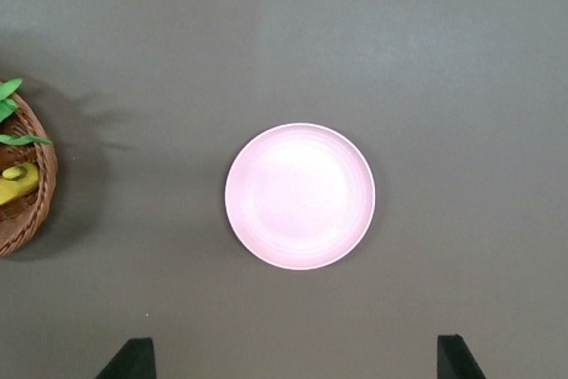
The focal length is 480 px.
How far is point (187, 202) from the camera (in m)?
0.650
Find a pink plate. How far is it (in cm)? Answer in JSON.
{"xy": [301, 196], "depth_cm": 64.6}
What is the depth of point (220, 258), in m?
0.663
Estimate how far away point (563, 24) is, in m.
0.634
